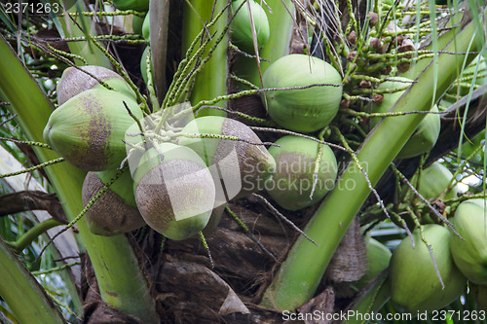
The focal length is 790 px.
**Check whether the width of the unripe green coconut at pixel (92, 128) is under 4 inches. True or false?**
False

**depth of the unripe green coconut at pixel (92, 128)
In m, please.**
Approx. 1.749 meters

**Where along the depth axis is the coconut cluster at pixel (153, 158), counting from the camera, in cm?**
Approx. 176.4 centimeters

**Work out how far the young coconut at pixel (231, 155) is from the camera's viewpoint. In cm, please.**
Approx. 188.6 centimeters

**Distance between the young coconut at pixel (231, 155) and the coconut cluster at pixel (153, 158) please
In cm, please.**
Approx. 21.2 centimeters

